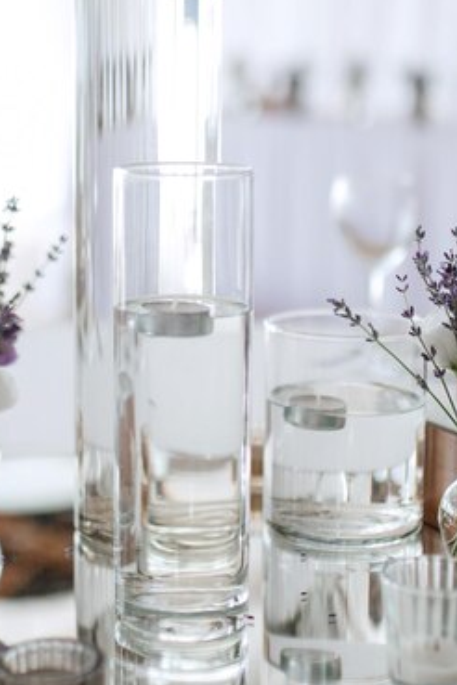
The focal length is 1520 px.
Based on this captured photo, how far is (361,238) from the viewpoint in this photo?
2375 mm

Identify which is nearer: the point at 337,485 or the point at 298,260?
the point at 337,485

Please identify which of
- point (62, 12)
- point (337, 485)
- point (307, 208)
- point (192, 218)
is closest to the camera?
point (192, 218)

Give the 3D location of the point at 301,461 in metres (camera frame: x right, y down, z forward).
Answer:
(0.05, 0.08, 1.04)

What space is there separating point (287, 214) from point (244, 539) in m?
3.88

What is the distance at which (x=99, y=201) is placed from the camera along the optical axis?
1.02 m

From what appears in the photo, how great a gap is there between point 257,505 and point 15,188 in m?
5.40

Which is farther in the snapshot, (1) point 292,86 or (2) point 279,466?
(1) point 292,86

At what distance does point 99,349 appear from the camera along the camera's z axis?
1.03 metres

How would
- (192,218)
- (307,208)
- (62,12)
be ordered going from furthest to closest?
(62,12)
(307,208)
(192,218)

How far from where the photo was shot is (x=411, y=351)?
107 cm

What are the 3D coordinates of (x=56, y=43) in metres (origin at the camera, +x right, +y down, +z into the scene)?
(-0.75, -1.31, 6.68)

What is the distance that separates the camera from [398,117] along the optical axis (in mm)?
5361

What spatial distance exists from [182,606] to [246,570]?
0.05 metres

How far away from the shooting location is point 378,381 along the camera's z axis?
1076 mm

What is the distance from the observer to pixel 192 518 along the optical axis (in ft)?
2.95

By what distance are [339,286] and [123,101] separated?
3733 millimetres

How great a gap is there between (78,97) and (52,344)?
770 millimetres

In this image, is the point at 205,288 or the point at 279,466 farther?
the point at 279,466

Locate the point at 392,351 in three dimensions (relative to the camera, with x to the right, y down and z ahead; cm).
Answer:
(12, 1, 106)

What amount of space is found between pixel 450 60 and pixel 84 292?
4.93m

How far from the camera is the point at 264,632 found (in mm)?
926

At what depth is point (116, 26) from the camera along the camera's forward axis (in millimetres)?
1002
